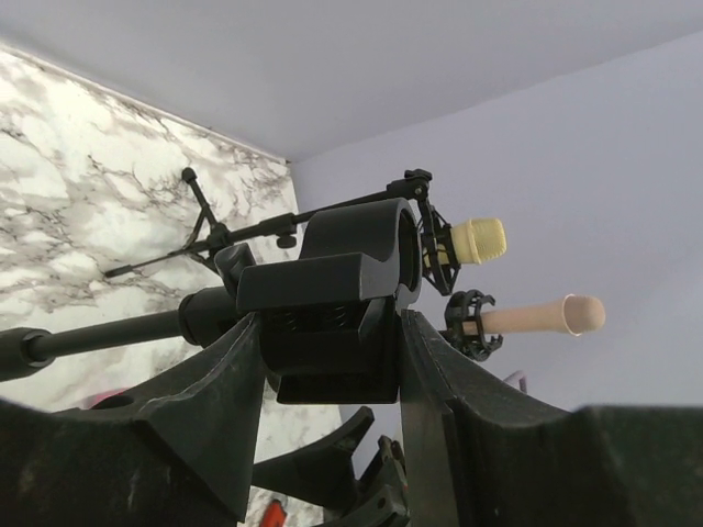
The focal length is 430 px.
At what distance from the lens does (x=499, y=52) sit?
1.997 feet

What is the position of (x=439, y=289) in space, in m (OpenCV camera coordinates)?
(0.092, 0.022, 0.465)

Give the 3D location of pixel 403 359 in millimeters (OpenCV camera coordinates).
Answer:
(14, 25, 121)

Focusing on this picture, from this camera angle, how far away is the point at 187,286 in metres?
0.520

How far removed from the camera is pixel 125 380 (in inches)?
16.25

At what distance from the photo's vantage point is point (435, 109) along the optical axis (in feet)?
2.505

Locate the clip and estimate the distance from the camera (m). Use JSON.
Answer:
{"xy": [330, 280], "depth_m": 0.122}

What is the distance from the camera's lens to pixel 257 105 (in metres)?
0.613

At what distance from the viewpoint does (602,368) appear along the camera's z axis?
0.737m

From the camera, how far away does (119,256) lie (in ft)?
1.431

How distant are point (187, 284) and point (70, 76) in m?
0.247

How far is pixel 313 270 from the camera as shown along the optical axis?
0.406 ft

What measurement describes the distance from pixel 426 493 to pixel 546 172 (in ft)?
2.524

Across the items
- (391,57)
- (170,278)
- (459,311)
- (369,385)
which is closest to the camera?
(369,385)

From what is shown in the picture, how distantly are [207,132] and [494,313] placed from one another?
1.609 feet

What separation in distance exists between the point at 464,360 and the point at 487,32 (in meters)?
0.572

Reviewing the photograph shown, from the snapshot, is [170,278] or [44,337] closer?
[44,337]

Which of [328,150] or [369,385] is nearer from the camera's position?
[369,385]
